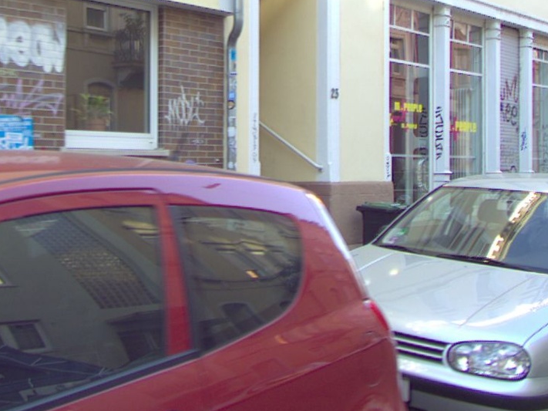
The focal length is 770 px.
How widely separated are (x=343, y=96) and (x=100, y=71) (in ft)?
9.69

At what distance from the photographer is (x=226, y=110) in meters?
7.92

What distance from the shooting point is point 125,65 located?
8724mm

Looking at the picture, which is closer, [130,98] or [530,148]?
[130,98]

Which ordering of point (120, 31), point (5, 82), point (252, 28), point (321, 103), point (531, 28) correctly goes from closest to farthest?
point (5, 82) → point (252, 28) → point (120, 31) → point (321, 103) → point (531, 28)

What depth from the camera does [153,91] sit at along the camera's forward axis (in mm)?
7285

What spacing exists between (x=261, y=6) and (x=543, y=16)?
24.4 feet

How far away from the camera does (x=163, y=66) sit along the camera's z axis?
7.21 meters

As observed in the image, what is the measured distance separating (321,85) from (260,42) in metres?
1.41

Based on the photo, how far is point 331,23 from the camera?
9.35 m

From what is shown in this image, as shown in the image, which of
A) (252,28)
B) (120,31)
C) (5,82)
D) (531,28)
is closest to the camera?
(5,82)

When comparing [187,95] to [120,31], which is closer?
[187,95]

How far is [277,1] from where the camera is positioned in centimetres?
977

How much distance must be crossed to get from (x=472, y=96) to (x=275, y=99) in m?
4.49

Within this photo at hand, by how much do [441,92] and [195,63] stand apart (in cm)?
523

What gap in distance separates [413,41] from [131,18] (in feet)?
22.9

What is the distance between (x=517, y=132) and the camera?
45.1ft

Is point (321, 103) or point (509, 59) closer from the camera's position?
point (321, 103)

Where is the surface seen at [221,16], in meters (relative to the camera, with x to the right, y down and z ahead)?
(-0.54, -1.84, 7.75)

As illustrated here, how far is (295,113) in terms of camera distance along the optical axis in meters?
9.71

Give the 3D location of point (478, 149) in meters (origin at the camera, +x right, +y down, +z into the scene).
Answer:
(3.17, -0.89, 13.12)

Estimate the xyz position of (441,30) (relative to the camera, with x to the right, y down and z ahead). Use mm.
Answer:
(2351, -2451, 11670)

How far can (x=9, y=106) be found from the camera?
19.3 ft
